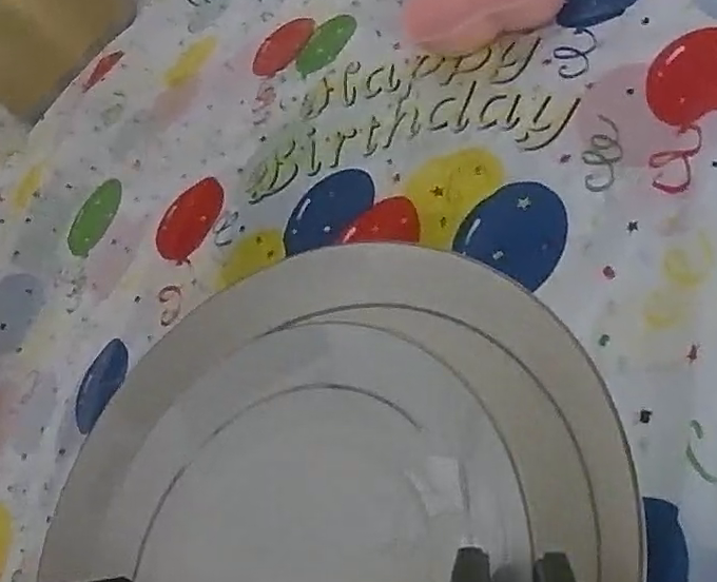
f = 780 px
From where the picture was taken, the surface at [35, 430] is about 37 centimetres away.
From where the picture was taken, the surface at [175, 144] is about 43 centimetres away.
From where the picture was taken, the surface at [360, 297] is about 21 centimetres away.
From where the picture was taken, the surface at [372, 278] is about 21 centimetres away.
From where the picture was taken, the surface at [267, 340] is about 22 centimetres away.
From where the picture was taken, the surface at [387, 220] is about 29 centimetres away.
